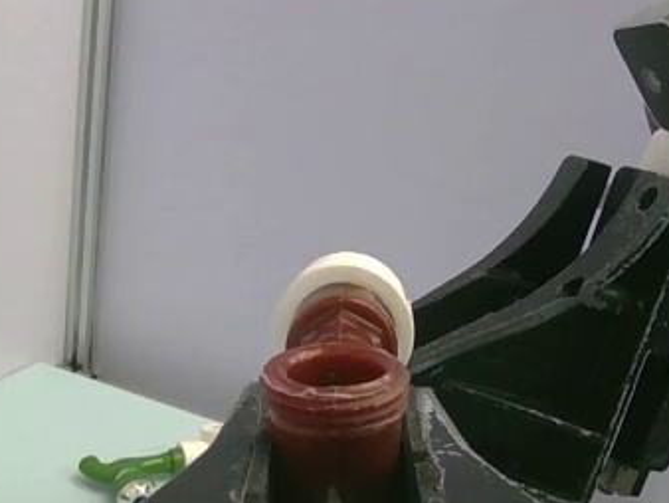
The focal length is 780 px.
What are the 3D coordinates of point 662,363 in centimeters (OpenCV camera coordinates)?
(9.6, 3.3, 22.2)

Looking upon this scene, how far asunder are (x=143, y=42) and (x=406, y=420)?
88.2 centimetres

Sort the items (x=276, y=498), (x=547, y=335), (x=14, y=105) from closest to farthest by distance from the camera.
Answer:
1. (x=276, y=498)
2. (x=547, y=335)
3. (x=14, y=105)

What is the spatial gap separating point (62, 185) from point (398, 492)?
0.926m

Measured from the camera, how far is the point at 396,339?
203mm

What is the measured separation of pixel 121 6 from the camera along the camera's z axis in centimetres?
92.5

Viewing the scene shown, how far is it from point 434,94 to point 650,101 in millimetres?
580

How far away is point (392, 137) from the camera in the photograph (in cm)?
84.5

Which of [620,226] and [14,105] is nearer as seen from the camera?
[620,226]

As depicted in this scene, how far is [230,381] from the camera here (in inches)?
38.59

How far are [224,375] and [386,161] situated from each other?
0.347m

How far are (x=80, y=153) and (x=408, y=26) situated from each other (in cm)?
42.6

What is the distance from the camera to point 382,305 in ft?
0.677

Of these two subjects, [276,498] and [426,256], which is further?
[426,256]

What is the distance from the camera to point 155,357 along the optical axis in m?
1.013

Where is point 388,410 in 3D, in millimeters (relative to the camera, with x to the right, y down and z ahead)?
(8, 24, 114)

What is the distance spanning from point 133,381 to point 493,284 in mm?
852

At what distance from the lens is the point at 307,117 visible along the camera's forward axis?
87.4 centimetres

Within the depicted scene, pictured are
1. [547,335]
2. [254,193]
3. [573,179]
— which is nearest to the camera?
[547,335]

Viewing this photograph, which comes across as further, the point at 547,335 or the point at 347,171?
the point at 347,171

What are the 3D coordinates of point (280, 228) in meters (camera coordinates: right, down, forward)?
(-0.063, -0.026, 0.915)

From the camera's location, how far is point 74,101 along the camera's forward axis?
0.931m

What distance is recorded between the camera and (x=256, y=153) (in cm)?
90.5
